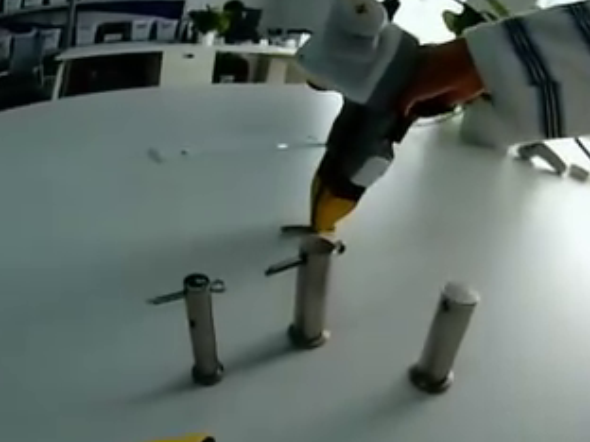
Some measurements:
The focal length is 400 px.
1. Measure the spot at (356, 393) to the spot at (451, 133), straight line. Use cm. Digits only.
81.9
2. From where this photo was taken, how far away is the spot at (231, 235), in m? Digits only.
0.352
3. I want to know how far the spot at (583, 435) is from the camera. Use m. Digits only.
0.168
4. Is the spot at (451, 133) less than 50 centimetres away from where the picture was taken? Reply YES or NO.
NO
